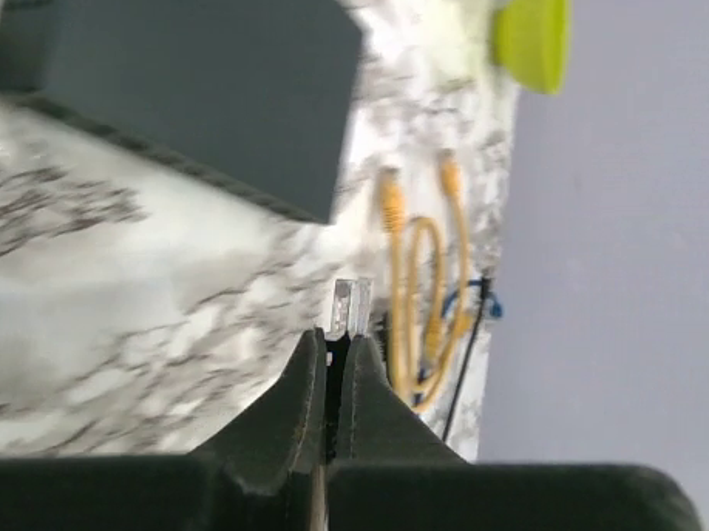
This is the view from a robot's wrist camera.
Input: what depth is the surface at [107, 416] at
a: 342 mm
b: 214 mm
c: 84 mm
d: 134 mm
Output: b
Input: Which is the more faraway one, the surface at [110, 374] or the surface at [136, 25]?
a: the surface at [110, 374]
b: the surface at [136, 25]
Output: a
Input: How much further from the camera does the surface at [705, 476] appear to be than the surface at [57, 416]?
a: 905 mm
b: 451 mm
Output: b
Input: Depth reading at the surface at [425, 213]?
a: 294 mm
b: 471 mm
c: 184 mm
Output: b
